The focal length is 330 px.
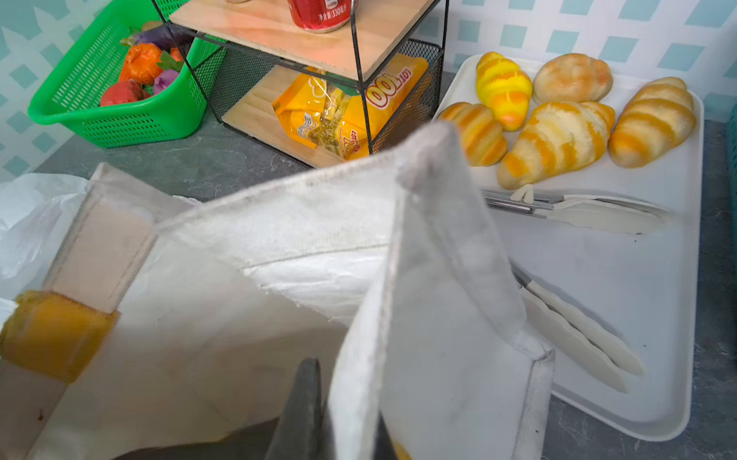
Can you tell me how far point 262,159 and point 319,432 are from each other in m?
0.425

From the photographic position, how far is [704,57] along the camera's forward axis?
392 mm

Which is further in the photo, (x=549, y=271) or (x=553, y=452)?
(x=549, y=271)

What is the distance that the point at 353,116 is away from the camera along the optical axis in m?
0.349

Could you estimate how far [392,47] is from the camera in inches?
10.75

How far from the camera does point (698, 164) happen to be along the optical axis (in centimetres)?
36.0

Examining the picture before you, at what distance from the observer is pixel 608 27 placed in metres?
0.403

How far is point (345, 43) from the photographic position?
10.90 inches

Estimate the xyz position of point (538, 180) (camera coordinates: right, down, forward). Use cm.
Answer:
(17.9, -5.2, 36.7)

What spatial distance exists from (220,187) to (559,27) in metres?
0.488

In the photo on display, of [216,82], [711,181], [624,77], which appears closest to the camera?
[711,181]

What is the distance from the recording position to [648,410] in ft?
0.916

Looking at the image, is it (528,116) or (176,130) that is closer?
(528,116)

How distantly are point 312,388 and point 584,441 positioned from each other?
28.5cm

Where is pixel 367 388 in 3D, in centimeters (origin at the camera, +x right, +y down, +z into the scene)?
(-0.1, 2.9, 6.9)

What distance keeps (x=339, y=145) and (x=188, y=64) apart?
245mm

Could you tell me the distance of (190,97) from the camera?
44.5cm

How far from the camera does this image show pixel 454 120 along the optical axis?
0.383 meters

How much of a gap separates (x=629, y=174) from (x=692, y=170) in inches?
2.08

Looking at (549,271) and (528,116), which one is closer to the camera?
(549,271)

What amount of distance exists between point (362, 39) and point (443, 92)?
238 mm

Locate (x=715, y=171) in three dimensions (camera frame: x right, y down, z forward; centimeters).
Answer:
(35.0, -5.9, 36.9)

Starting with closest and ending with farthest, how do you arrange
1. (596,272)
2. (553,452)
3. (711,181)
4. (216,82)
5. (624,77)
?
1. (553,452)
2. (596,272)
3. (711,181)
4. (624,77)
5. (216,82)
